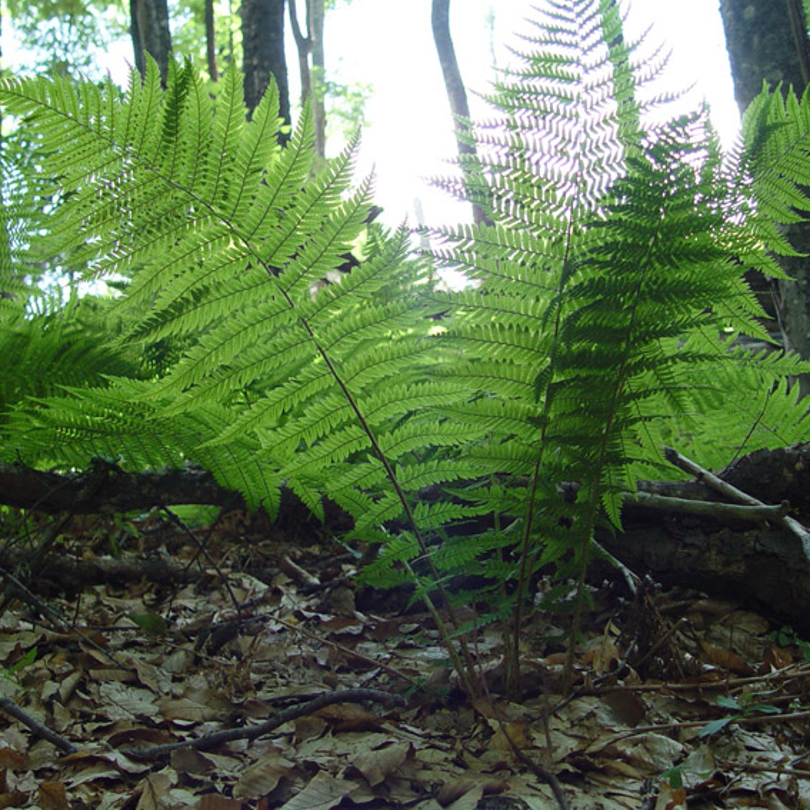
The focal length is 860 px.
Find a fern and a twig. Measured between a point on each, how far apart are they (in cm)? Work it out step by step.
Fern: at (613, 276), depth ≈ 78.7 cm
Twig: at (272, 720), depth ≈ 86.8 cm
Gap across the image ≈ 54.8 cm
Depth gap = 86.8 - 78.7 = 8.1 cm
Straight-line distance = √(gap across the image² + depth gap²) = √(54.8² + 8.1²) = 55.4 cm
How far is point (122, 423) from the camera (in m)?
1.025
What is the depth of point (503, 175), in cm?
84.2
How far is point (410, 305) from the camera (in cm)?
85.9
